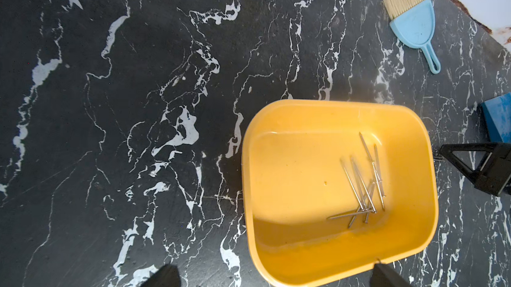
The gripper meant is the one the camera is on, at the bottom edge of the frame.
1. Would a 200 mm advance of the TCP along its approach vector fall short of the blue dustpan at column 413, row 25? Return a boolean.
true
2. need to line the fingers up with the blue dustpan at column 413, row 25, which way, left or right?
right
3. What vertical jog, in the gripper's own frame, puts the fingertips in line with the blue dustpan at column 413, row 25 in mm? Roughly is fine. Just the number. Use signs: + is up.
126
